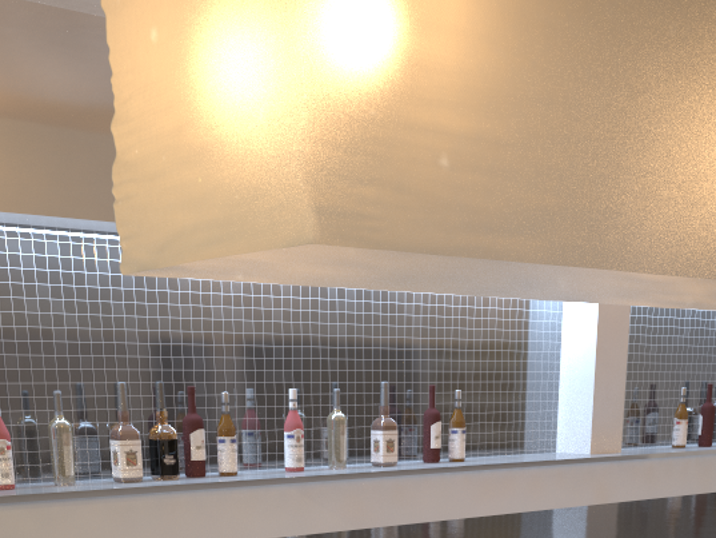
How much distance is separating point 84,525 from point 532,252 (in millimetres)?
1043

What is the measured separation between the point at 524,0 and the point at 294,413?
1.22 meters

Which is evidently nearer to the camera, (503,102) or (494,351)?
(503,102)

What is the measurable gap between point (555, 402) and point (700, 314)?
682 millimetres

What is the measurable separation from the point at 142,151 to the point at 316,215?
1.23ft

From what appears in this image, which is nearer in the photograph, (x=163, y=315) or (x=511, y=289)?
(x=511, y=289)

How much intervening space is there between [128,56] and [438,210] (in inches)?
18.2

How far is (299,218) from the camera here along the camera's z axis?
129cm

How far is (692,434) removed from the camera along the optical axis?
3.56 m

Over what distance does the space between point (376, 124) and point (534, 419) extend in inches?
75.3

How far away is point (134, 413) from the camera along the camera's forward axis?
2381 millimetres

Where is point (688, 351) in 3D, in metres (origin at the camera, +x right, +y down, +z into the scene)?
(1.01, 0.23, 3.55)

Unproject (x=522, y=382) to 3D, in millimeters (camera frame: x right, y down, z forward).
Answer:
(442, 284, 3097)

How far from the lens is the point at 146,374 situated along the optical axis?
2.41 meters

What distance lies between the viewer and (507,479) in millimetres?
2756

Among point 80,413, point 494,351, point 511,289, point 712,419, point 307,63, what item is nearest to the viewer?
point 307,63

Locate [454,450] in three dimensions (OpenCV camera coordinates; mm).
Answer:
(238, 418, 2795)

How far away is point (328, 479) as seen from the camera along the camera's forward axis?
7.90 feet

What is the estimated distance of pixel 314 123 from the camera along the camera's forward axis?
1.29 metres

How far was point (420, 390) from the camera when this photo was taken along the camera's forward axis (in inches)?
113

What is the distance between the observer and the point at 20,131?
2.17m

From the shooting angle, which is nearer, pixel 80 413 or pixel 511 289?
pixel 511 289

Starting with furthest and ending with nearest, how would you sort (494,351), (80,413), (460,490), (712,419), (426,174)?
(712,419) > (494,351) > (460,490) > (80,413) > (426,174)
